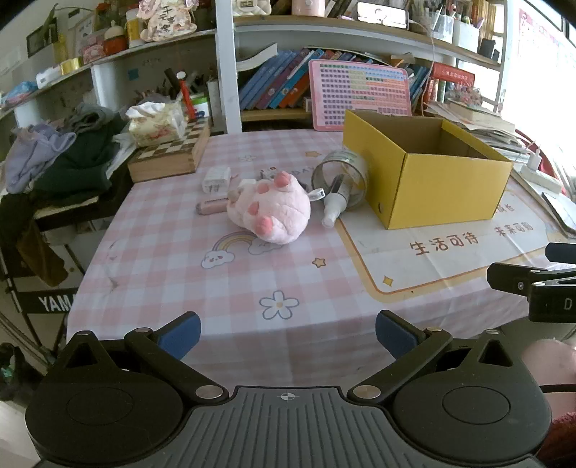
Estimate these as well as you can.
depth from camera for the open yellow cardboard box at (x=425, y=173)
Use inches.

12.0 in

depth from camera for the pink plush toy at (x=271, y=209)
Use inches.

11.9 in

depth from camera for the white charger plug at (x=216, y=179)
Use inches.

16.9 in

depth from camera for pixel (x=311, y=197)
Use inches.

13.0 in

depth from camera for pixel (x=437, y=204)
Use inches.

13.6 in

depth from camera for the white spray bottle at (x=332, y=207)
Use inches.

14.2 in

